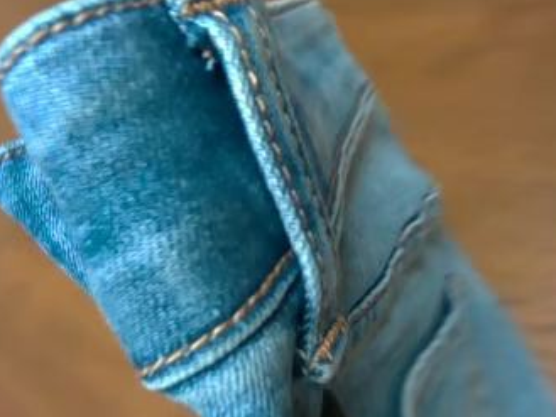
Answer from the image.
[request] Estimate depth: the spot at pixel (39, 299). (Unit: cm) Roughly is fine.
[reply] 62 cm
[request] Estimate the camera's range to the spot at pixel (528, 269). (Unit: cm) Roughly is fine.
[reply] 35 cm
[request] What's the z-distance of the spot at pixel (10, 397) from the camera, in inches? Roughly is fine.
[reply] 22 in
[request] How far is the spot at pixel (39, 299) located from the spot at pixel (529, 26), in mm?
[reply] 562 mm
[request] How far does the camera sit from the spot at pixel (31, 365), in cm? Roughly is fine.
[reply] 57 cm
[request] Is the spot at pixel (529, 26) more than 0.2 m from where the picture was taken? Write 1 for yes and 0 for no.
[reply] 1
